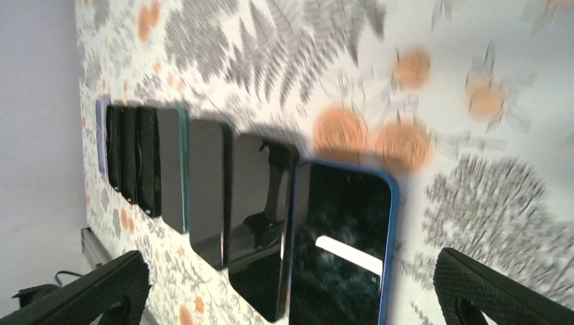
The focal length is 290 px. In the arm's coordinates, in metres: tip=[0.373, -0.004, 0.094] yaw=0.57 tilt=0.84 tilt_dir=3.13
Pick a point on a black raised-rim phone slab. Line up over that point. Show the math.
Black raised-rim phone slab: at (266, 157)
Going straight down, the gripper lands at: (401, 225)
Offset right in the picture ≈ -0.100 m
Offset up in the picture ≈ 0.037 m
Picture right, in the arm's axes = (cos(yaw), sin(yaw)) = (cos(0.57), sin(0.57)) = (0.842, 0.540)
Picture up, in the arm's axes = (-sin(yaw), cos(yaw)) = (-0.540, 0.842)
Move = offset right × picture right + offset up × picture up = -0.100 × (0.842, 0.540) + 0.037 × (-0.540, 0.842) = (-0.104, -0.023) m
Target = tip + move = (0.373, -0.004) + (-0.104, -0.023) = (0.269, -0.027) m
Distance to move = √((-0.104)² + (-0.023)²) = 0.107 m
Lined up already (within 0.02 m)? 0.107 ≥ 0.02, so no
